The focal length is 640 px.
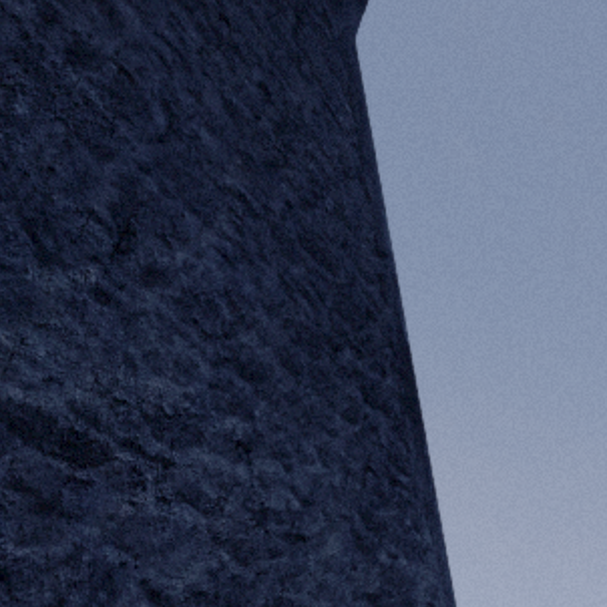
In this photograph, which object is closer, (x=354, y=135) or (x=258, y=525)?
(x=258, y=525)

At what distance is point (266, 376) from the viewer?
332 centimetres

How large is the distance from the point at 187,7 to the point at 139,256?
130 cm

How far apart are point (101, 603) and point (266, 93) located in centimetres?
262

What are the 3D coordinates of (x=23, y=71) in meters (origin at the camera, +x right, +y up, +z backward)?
(-1.01, 0.85, -2.69)

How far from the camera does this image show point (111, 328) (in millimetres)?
2769

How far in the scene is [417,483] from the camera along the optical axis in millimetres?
4106

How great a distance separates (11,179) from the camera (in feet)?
8.51

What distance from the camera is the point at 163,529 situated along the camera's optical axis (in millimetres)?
2763

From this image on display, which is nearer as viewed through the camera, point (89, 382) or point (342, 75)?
point (89, 382)

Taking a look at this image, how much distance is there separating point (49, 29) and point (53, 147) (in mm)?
470

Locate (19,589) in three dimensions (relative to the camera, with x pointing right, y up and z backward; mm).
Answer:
(-949, -990, -2341)

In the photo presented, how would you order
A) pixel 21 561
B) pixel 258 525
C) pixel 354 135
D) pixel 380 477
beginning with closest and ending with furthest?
pixel 21 561 < pixel 258 525 < pixel 380 477 < pixel 354 135

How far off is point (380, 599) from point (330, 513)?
0.69 meters

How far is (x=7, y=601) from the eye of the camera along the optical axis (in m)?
2.31

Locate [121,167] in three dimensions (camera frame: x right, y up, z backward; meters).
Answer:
(-0.73, 0.56, -2.94)

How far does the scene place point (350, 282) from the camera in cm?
395

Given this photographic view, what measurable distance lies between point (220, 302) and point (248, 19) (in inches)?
62.5

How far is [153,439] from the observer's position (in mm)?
2809

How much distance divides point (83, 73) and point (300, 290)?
1.42 meters

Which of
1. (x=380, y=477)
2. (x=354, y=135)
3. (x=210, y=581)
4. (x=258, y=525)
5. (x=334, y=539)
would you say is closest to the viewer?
(x=210, y=581)

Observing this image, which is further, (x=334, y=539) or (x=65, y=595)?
(x=334, y=539)

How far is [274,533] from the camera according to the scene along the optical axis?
10.4 feet
